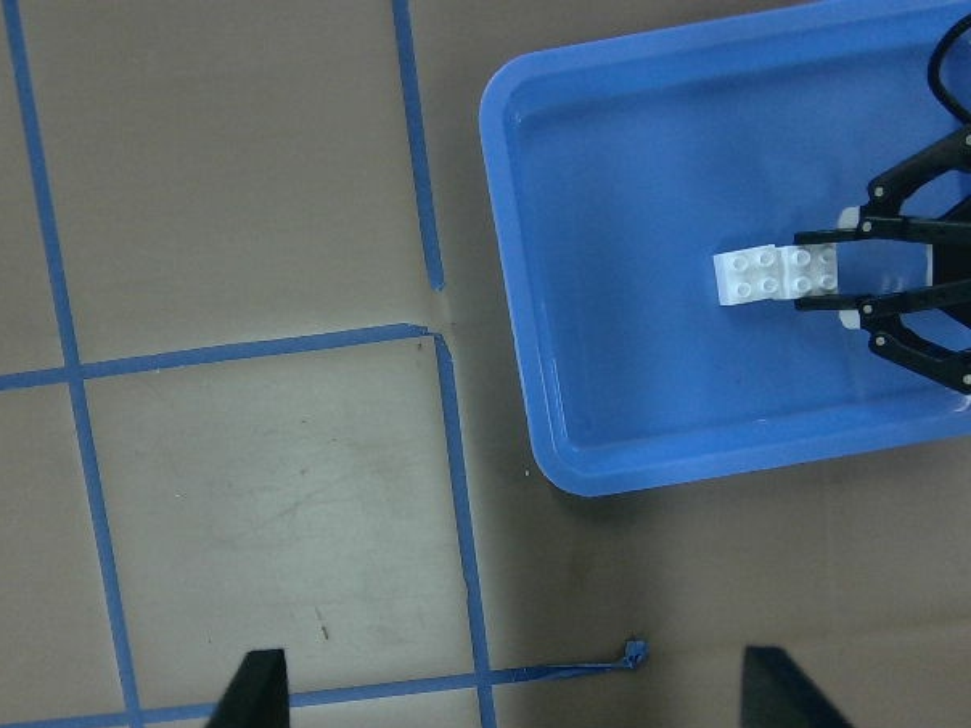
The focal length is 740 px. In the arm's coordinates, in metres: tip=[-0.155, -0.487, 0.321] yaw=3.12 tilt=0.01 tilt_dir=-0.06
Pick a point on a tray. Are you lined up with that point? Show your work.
Tray: at (647, 153)
Spot straight below the gripper: (487, 424)
Error right in the picture ≈ 0.099 m
Error up in the picture ≈ 0.170 m
Picture right, in the arm's axes = (cos(yaw), sin(yaw)) = (cos(3.12), sin(3.12)) = (-1.000, 0.022)
Picture up, in the arm's axes = (-sin(yaw), cos(yaw)) = (-0.022, -1.000)
Move = error right × picture right + error up × picture up = 0.099 × (-1.000, 0.022) + 0.170 × (-0.022, -1.000) = (-0.103, -0.168) m
Target = tip + move = (-0.155, -0.487) + (-0.103, -0.168) = (-0.258, -0.655) m
Length of the move = √((-0.103)² + (-0.168)²) = 0.197 m
Lined up (within 0.02 m)? 0.197 ≥ 0.02, so no
